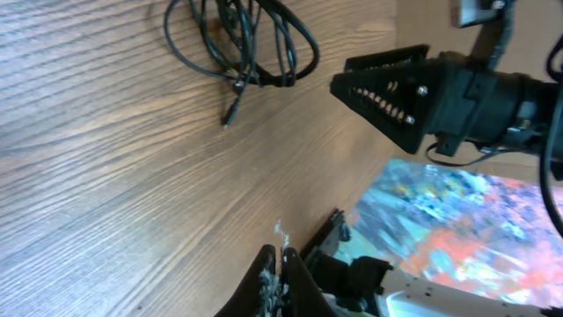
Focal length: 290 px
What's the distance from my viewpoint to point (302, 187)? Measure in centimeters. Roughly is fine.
53 cm
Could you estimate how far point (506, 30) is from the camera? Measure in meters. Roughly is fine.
0.19 m
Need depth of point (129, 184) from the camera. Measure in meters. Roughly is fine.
0.28 m
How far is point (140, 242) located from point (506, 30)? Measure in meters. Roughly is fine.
0.36 m
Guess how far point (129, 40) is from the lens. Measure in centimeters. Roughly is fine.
25 cm
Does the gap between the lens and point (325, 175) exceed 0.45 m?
Yep
